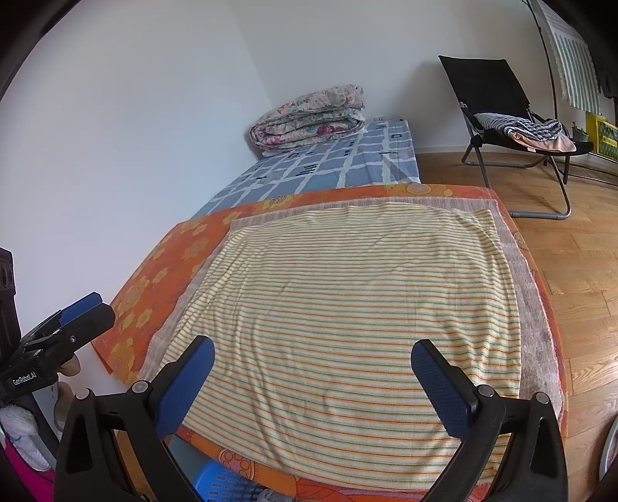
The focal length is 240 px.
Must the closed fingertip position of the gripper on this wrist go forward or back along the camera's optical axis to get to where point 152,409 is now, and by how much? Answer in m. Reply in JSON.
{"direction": "back", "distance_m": 0.073}

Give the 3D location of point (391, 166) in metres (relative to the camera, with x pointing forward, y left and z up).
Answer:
(0.695, -0.262, 0.332)

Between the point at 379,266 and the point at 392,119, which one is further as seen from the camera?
the point at 392,119

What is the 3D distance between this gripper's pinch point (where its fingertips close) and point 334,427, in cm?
15.3

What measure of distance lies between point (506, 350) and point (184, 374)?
30.6cm

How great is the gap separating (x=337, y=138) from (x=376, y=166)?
672 mm

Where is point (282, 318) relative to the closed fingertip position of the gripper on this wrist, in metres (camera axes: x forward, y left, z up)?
(0.207, 0.042, -0.036)

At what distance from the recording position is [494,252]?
291mm

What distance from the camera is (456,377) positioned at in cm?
7.1

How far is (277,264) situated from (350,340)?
0.694ft

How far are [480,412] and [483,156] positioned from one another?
186.7 cm

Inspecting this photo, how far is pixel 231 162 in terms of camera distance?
1263 millimetres

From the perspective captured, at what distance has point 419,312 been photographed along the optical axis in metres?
0.28

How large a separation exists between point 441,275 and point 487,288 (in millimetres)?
73

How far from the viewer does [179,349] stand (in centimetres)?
34.6

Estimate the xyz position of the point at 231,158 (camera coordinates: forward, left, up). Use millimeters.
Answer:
(1251, 474, 651)

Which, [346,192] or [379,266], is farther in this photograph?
[346,192]

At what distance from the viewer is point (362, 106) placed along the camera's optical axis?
108.7cm

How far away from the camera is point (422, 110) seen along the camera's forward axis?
50.44 inches

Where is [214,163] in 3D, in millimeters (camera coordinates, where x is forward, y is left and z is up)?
(1142, 530, 575)

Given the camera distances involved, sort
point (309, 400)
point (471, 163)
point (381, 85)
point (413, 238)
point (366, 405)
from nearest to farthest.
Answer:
1. point (366, 405)
2. point (309, 400)
3. point (413, 238)
4. point (471, 163)
5. point (381, 85)

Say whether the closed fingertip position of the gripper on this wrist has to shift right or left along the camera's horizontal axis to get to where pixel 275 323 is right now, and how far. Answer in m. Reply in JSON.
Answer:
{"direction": "left", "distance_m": 0.051}

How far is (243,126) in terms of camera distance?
51.66 inches

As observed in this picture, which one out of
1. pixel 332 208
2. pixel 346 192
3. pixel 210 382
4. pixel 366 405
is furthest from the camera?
pixel 346 192

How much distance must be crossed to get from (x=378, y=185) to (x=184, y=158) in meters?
0.94

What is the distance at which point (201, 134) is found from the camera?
1.03 m

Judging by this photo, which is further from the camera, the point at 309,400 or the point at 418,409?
the point at 309,400
